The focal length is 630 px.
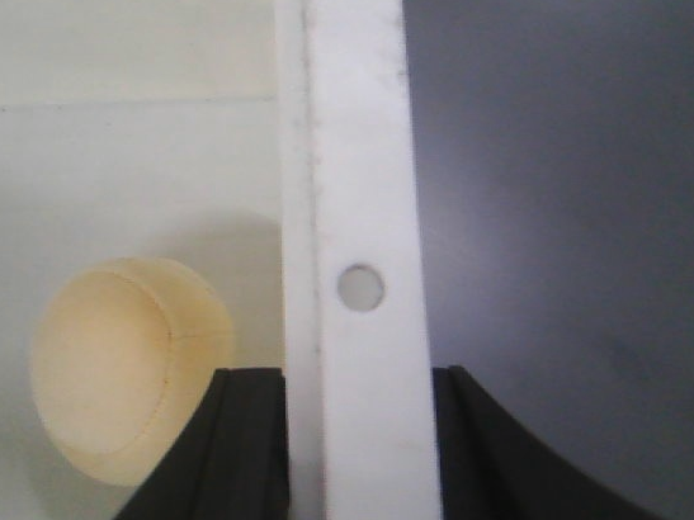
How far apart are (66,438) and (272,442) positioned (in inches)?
6.76

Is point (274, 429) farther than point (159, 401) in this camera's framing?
No

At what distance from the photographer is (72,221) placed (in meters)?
0.313

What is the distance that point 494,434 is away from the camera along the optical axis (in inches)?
3.57

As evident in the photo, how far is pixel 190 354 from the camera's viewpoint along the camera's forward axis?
0.234 meters

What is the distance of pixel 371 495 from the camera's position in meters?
0.077

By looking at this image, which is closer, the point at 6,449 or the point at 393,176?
the point at 393,176

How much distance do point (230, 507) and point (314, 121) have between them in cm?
5.2

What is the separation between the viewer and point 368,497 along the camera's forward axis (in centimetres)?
7.7

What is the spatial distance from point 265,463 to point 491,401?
0.123 feet

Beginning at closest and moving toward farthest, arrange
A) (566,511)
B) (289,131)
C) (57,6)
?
(566,511) < (289,131) < (57,6)

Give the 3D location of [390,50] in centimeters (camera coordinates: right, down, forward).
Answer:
(0.6, -3.0, 8.9)

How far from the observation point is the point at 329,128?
87 millimetres

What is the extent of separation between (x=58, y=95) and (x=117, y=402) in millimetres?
168

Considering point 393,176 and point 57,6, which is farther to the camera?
point 57,6

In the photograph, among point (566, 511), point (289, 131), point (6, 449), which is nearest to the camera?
point (566, 511)

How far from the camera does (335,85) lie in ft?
0.289

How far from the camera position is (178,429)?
0.226 metres

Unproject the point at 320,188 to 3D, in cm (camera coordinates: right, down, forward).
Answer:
(-0.4, -1.0, 8.4)

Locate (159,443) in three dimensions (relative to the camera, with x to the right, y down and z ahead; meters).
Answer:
(-0.067, 0.066, 0.226)

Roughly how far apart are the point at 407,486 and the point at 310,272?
3.0cm

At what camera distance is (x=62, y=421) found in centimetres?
23.2

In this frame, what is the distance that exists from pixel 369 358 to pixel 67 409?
189mm
